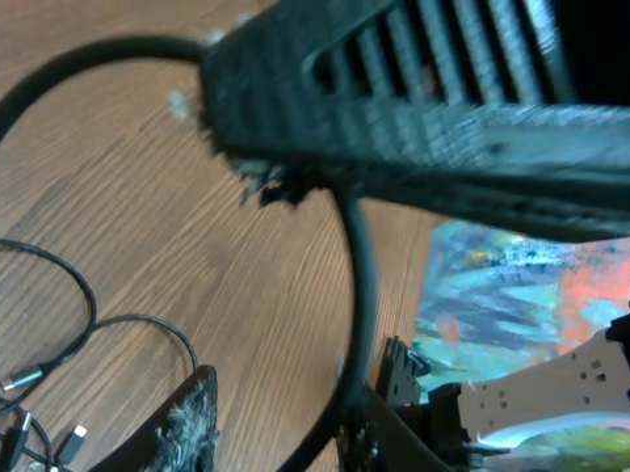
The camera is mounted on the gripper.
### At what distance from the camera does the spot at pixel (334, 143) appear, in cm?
5.9 cm

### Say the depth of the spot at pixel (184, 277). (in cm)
47.3 cm

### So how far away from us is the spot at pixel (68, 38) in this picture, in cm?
48.7 cm

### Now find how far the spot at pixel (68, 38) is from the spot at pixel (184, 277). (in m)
0.320 m

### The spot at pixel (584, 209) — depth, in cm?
6.5 cm

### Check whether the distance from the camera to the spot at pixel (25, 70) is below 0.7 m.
yes

